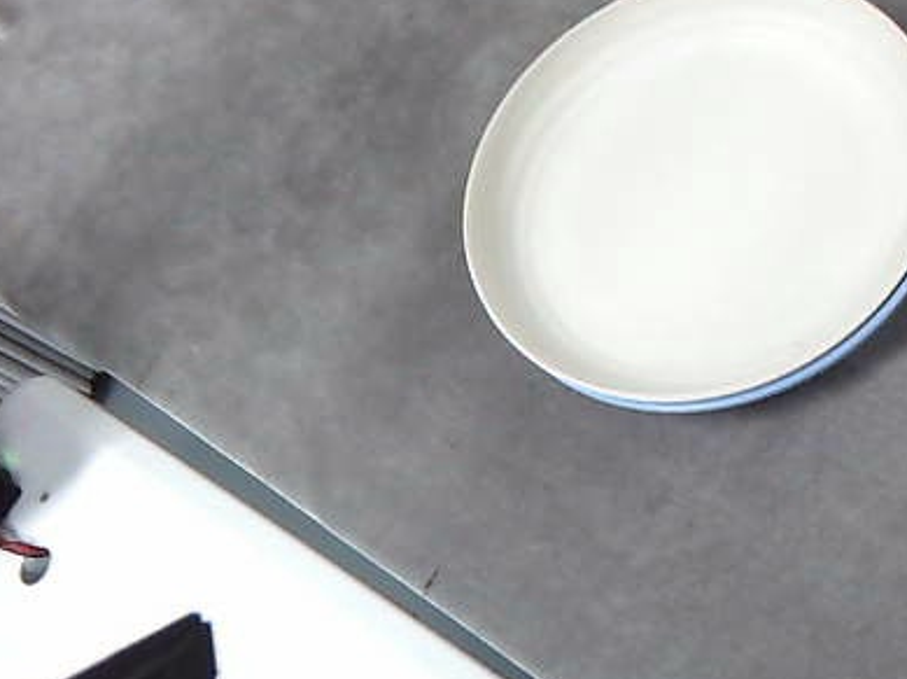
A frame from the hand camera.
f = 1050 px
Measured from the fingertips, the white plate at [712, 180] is 35.7 centimeters away.
